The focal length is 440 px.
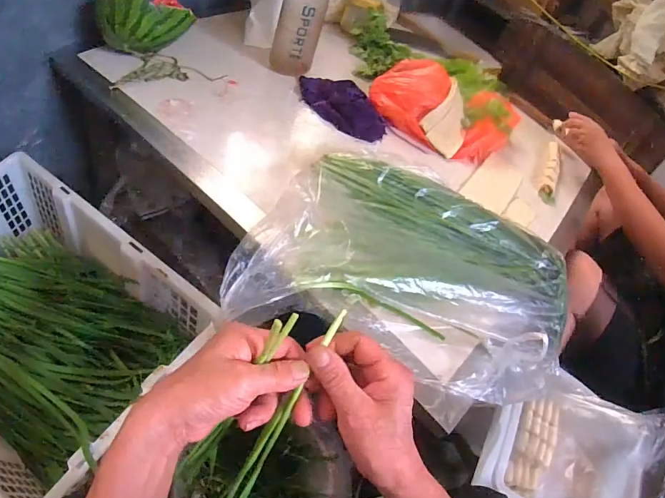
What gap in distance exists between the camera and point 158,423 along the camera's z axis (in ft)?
0.843

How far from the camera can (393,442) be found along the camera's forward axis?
0.304 metres

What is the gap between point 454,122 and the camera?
28.29 inches

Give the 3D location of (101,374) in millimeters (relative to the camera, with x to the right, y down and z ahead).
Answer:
(-293, 153, 485)

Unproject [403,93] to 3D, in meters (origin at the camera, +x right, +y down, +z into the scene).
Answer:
(0.123, -0.265, 0.702)

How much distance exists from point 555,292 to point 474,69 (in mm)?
641

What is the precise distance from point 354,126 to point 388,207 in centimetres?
19.5

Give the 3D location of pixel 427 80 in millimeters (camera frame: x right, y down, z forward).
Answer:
(170, -298, 718)

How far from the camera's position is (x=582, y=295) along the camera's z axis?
2.357ft

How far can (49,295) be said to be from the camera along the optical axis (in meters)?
0.493

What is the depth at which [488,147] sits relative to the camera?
0.750 m

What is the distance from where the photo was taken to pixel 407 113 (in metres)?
0.684

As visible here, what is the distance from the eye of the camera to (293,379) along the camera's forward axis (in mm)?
318

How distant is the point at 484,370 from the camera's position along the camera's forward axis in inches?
17.57

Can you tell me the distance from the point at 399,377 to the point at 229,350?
12.9cm

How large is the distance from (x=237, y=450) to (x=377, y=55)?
750mm
